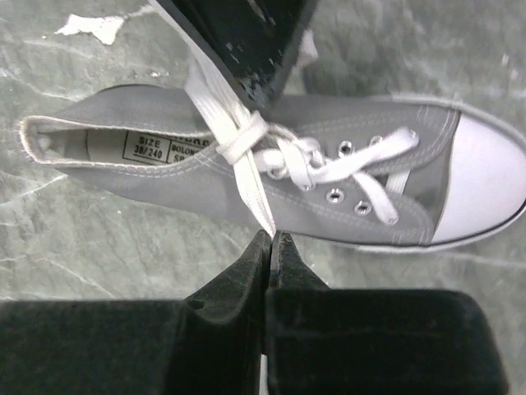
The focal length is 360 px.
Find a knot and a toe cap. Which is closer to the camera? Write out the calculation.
Knot: at (233, 150), depth ~ 14.3 cm
Toe cap: at (491, 172), depth ~ 18.0 cm
Depths: 14.3 < 18.0
Answer: knot
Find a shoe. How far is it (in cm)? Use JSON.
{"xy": [397, 174], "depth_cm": 17.8}
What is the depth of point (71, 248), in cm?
22.8
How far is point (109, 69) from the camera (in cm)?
21.1
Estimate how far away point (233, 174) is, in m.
0.167
